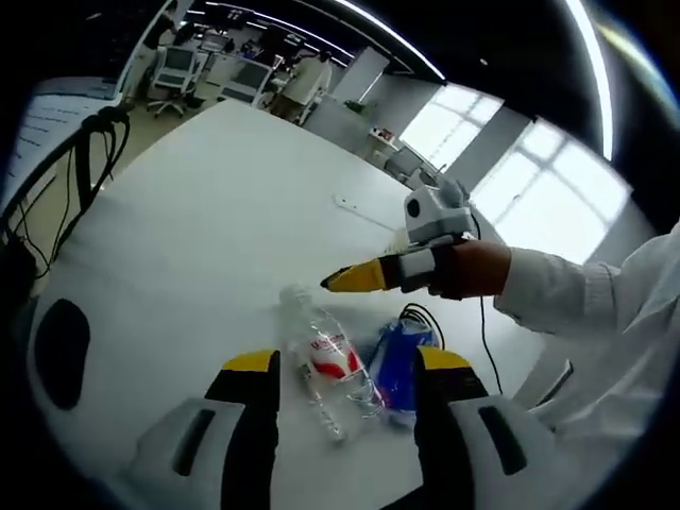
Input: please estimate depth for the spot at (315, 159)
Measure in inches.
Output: Looks like 26.6 in.
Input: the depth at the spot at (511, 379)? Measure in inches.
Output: It's roughly 18.2 in from the lens.
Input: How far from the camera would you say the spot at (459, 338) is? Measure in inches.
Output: It's about 17.4 in away.
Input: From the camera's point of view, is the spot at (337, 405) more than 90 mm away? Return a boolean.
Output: true
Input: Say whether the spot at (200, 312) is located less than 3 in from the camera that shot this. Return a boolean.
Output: false
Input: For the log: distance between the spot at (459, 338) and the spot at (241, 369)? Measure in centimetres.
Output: Roughly 49.6 cm in a straight line.
